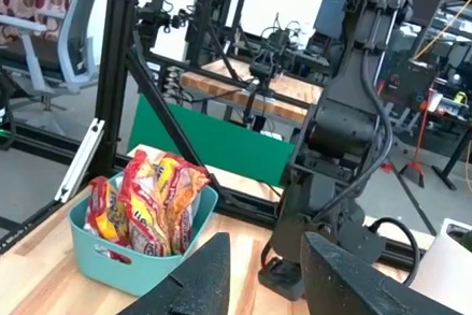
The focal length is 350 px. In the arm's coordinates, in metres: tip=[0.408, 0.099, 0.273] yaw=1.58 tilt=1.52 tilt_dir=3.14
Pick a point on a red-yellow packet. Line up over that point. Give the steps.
Red-yellow packet: at (139, 194)
Spot straight below the gripper: below the picture
Gap right in the picture ≈ -0.104 m
Gap up in the picture ≈ 0.284 m
Picture right, in the arm's axes = (cos(yaw), sin(yaw)) = (cos(1.58), sin(1.58)) = (-0.009, 1.000)
Picture up, in the arm's axes = (-sin(yaw), cos(yaw)) = (-1.000, -0.009)
Move = gap right × picture right + gap up × picture up = -0.104 × (-0.009, 1.000) + 0.284 × (-1.000, -0.009) = (-0.283, -0.107) m
Goal = tip + move = (0.408, 0.099) + (-0.283, -0.107) = (0.125, -0.008) m
Length of the move = √((-0.283)² + (-0.107)²) = 0.303 m
Lined up to begin with (within 0.02 m)? 0.303 ≥ 0.02, so no
